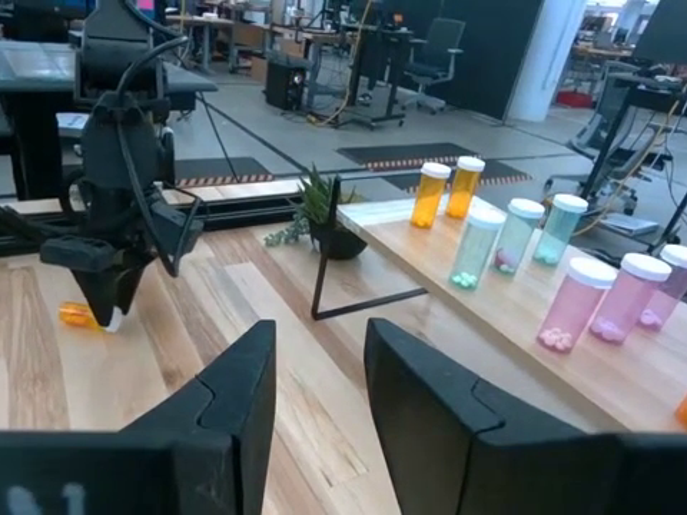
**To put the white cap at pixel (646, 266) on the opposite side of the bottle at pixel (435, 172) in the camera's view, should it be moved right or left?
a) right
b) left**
b

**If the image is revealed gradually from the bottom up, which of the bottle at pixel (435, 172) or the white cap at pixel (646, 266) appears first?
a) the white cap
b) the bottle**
a

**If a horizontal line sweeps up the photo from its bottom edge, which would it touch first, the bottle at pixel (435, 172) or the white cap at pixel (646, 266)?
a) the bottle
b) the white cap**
b

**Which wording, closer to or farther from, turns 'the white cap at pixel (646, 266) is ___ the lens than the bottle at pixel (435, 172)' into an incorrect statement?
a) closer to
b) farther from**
b

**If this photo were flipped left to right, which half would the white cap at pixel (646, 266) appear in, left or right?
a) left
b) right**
a

